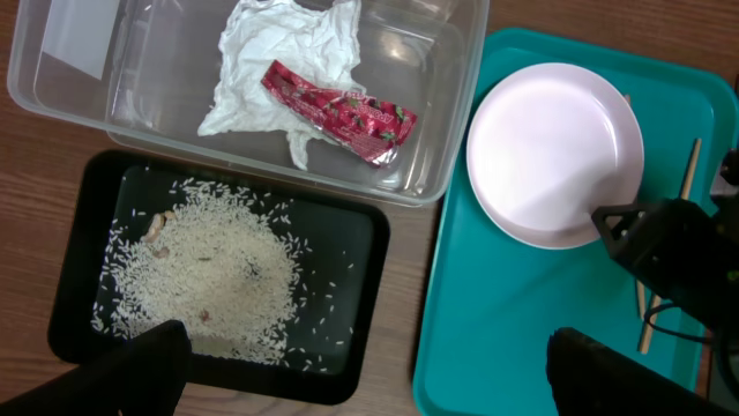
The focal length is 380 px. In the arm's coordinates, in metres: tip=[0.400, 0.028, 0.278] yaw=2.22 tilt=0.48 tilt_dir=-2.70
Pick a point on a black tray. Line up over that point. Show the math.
Black tray: at (344, 227)
Where the gripper would land: (339, 246)
Offset right in the picture ≈ 0.005 m
Offset up in the picture ≈ 0.019 m
Picture right, in the arm's axes = (cos(yaw), sin(yaw)) = (cos(2.22), sin(2.22)) = (-0.605, 0.797)
Picture up, in the arm's axes = (-sin(yaw), cos(yaw)) = (-0.797, -0.605)
Move = offset right * picture right + offset up * picture up = 0.005 * (-0.605, 0.797) + 0.019 * (-0.797, -0.605) = (-0.018, -0.008) m
Goal = tip + move = (0.400, 0.028) + (-0.018, -0.008) = (0.382, 0.020) m
Distance to move = sqrt((-0.018)^2 + (-0.008)^2) = 0.01970 m
Lined up before moving (within 0.02 m)? 0.01970 < 0.02, so yes
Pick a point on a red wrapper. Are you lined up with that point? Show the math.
Red wrapper: at (371, 125)
Where the gripper would land: (339, 246)
Offset right in the picture ≈ 0.026 m
Offset up in the picture ≈ 0.112 m
Picture right, in the arm's axes = (cos(yaw), sin(yaw)) = (cos(2.22), sin(2.22)) = (-0.605, 0.797)
Picture up, in the arm's axes = (-sin(yaw), cos(yaw)) = (-0.797, -0.605)
Move = offset right * picture right + offset up * picture up = 0.026 * (-0.605, 0.797) + 0.112 * (-0.797, -0.605) = (-0.105, -0.047) m
Goal = tip + move = (0.400, 0.028) + (-0.105, -0.047) = (0.295, -0.019) m
Distance to move = sqrt((-0.105)^2 + (-0.047)^2) = 0.115 m
Lined up (within 0.02 m)? 0.115 >= 0.02, so no
